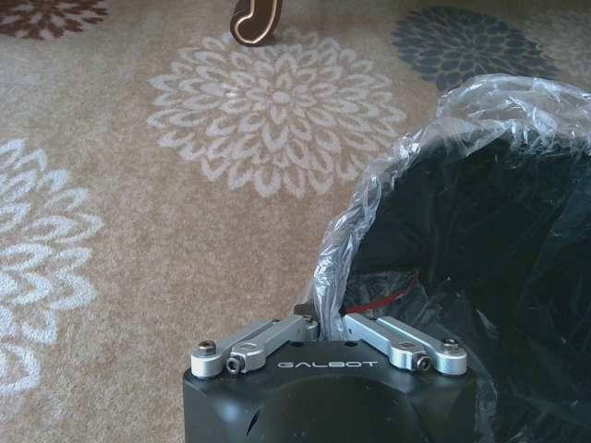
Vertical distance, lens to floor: 0.44 m
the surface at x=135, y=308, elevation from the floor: 0.00 m
